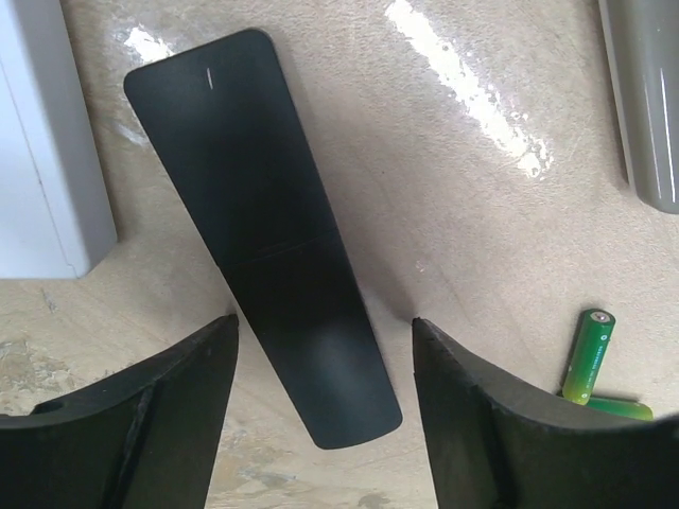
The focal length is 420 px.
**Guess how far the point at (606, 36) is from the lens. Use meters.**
0.105 m

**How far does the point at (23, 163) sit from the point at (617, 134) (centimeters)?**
16.0 cm

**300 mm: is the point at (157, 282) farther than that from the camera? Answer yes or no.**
no

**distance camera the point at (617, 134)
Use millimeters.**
122 mm

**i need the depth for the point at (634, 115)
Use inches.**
4.3 in

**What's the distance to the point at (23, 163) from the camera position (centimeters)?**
9.6 cm

